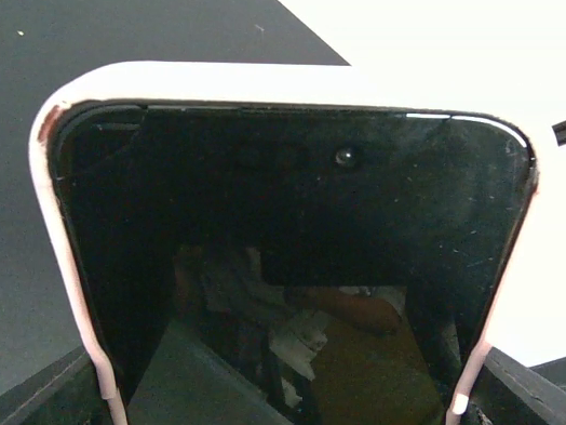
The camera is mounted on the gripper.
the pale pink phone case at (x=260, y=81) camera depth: 68 mm
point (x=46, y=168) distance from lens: 67 mm
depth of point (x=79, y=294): 77 mm
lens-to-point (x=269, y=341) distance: 89 mm
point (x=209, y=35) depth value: 466 mm
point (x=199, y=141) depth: 69 mm
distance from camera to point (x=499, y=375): 82 mm
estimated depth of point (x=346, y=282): 83 mm
